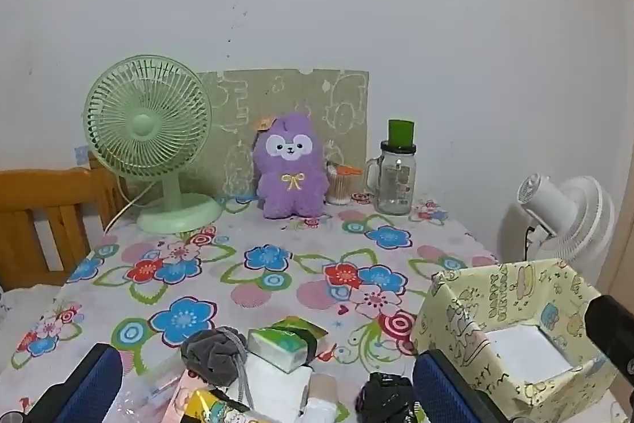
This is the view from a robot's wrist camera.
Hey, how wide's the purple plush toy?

5.1 inches

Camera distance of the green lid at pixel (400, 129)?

23.8 inches

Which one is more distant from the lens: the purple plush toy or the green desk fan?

the purple plush toy

